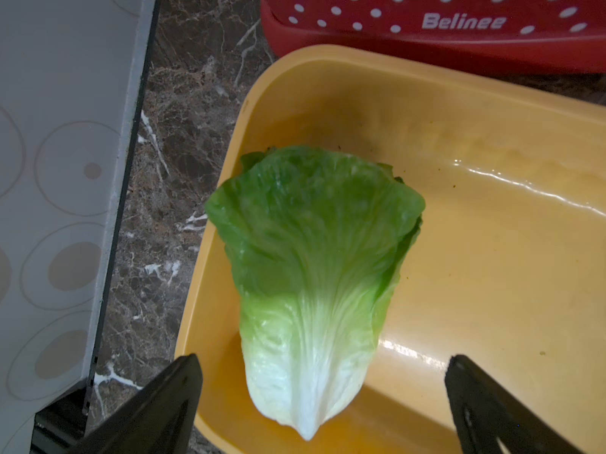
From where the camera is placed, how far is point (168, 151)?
26.4 cm

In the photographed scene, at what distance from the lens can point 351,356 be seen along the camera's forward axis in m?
0.14

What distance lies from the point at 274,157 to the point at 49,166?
301mm

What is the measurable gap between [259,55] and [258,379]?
0.787 ft

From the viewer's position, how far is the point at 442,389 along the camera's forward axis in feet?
0.64

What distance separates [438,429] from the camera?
0.20 meters

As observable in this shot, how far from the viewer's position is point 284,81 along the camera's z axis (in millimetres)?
153

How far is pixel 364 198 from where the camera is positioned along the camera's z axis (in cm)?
11.1

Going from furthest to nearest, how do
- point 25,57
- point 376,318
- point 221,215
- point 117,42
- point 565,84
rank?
point 117,42, point 25,57, point 565,84, point 376,318, point 221,215

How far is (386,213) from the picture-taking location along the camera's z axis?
120 millimetres

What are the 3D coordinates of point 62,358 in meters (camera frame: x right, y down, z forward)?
(-0.305, 0.157, 0.346)

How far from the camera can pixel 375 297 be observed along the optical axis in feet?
0.44

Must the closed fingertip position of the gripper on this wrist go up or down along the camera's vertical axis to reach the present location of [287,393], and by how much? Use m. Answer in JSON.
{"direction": "down", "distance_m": 0.038}

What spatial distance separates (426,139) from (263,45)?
0.531 ft

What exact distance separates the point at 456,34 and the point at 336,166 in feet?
0.39

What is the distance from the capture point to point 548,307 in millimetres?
169

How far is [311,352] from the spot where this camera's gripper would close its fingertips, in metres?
0.04

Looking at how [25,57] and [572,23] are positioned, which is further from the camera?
[25,57]

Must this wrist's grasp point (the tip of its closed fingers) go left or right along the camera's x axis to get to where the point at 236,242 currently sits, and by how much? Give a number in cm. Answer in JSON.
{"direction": "left", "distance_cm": 3.6}

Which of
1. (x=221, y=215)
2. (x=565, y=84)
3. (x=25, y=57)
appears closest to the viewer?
(x=221, y=215)

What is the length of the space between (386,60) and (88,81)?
31.9 centimetres

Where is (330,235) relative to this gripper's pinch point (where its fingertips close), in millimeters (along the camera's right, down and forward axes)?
(5, -47, 17)

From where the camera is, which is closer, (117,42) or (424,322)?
(424,322)

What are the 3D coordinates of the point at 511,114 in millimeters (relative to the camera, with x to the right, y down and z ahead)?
(108, -54, 124)

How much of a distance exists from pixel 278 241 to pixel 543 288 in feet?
0.64

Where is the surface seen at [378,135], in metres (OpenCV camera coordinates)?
(0.057, -0.065, 0.187)

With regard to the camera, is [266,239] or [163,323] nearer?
[266,239]
